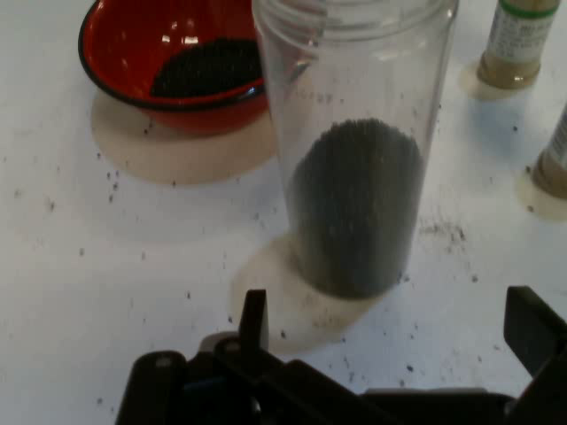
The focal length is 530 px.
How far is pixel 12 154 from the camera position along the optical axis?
1.241ft

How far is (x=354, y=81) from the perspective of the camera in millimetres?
167

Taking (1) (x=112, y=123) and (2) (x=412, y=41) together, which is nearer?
(2) (x=412, y=41)

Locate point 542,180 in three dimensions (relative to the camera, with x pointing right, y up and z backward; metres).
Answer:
(0.149, 0.019, -0.312)

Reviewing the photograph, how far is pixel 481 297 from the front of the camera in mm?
284

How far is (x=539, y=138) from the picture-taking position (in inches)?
13.16

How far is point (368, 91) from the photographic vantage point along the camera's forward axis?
0.171 metres

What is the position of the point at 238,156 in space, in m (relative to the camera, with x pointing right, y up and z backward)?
(-0.030, 0.037, -0.356)

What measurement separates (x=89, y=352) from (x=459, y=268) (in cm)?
20.6

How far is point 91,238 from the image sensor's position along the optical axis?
0.332m

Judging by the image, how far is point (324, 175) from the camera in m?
0.205

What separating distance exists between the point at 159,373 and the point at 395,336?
0.183m

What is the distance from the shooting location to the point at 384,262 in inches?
10.40

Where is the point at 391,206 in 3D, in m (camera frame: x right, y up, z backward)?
(0.045, 0.002, -0.225)

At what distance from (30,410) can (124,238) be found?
0.105m

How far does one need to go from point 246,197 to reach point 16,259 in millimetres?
145

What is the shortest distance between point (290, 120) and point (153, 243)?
16.5 cm

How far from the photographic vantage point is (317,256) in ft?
0.863

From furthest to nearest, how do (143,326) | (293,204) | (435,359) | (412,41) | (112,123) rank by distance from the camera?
(112,123)
(143,326)
(435,359)
(293,204)
(412,41)

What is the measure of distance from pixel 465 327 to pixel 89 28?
0.289m

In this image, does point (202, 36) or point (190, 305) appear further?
point (202, 36)

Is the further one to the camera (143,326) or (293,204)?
(143,326)

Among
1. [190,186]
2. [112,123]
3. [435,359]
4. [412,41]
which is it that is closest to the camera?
[412,41]
